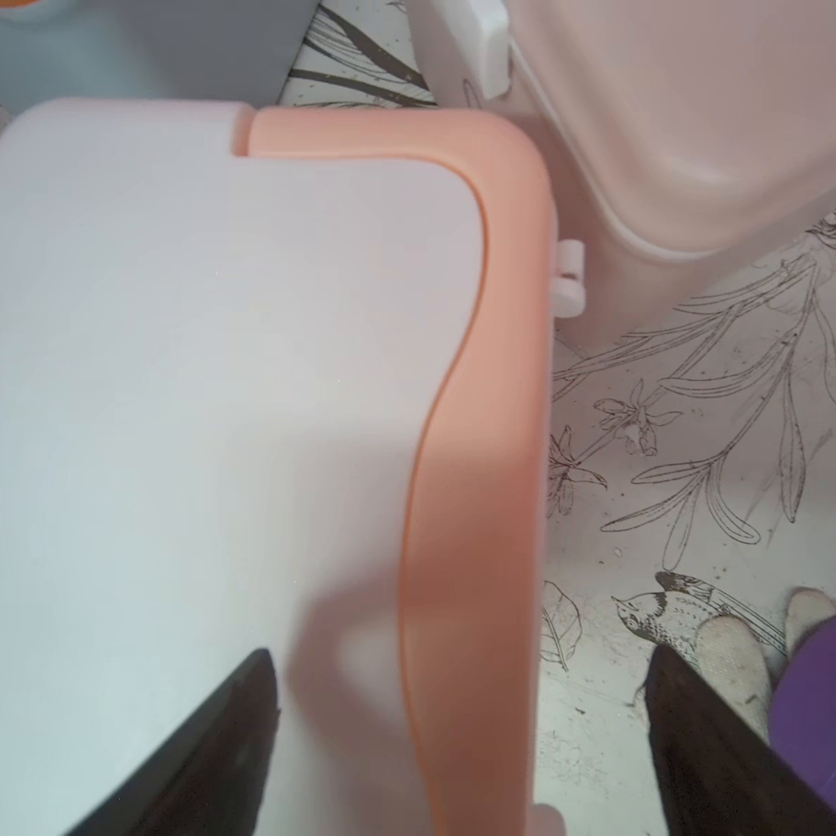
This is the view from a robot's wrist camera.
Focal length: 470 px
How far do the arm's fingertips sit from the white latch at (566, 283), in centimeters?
9.2cm
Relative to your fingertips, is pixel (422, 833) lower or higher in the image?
lower
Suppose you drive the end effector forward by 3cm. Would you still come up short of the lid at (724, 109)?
yes
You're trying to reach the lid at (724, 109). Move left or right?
right
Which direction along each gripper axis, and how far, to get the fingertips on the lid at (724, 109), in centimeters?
right by 6.5cm / up by 9.8cm / forward by 7.3cm
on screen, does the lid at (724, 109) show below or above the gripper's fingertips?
above
